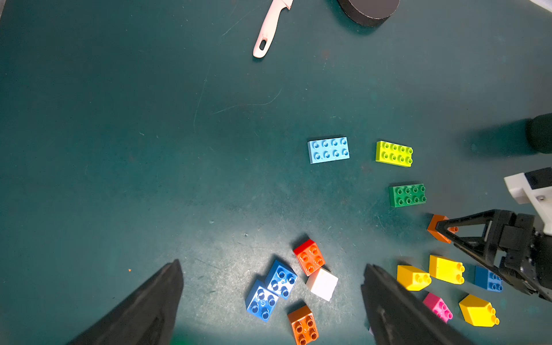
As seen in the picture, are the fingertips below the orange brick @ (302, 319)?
no
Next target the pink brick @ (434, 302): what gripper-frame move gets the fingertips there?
25.9 centimeters right, then 23.3 centimeters down, then 12.2 centimeters forward
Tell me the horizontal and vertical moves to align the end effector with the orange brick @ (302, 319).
3.9 centimeters right, then 19.9 centimeters down
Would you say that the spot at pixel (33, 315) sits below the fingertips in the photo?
yes
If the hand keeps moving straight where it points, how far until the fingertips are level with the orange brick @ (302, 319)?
8.3 centimeters
